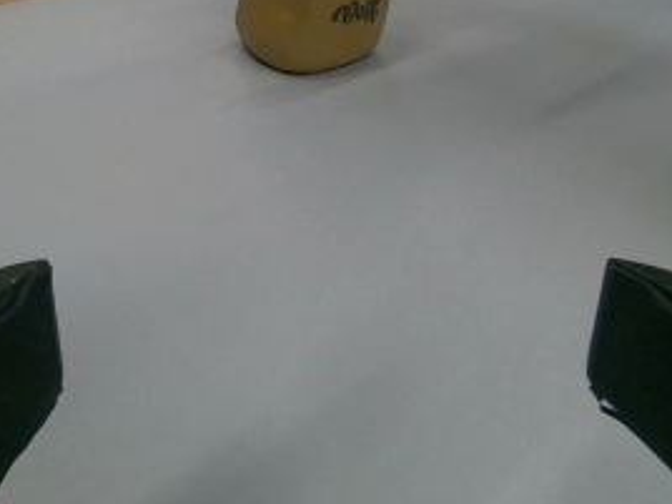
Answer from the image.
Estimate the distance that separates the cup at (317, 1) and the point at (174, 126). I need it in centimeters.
9.6 centimeters
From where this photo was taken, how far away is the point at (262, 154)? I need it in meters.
0.240 meters
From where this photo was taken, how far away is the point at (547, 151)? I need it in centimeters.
27.3 centimeters
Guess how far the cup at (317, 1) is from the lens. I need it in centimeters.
26.9 centimeters
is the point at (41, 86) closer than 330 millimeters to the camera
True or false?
True
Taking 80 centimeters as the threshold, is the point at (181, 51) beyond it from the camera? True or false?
False
